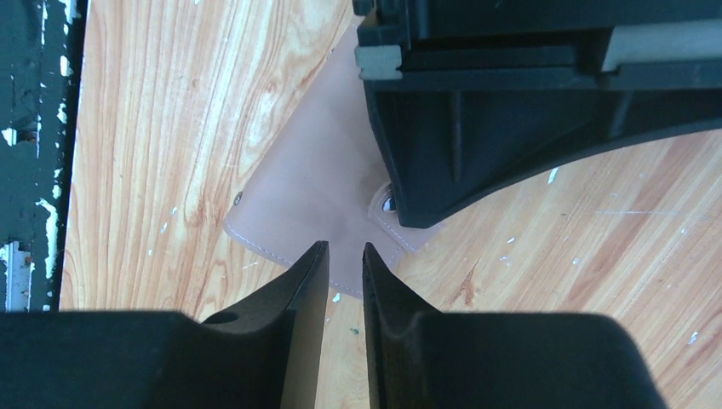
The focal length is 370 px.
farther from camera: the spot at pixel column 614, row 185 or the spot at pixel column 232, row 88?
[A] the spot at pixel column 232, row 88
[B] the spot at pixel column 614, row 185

[B] the spot at pixel column 614, row 185

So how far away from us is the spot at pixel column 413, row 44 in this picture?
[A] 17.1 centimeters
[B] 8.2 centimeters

[B] 8.2 centimeters

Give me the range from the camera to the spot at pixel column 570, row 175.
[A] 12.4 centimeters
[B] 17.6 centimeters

[B] 17.6 centimeters

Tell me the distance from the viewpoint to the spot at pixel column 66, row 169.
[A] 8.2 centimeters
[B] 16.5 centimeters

[B] 16.5 centimeters

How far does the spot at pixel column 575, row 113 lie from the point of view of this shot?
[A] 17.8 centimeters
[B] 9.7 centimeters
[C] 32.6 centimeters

[B] 9.7 centimeters

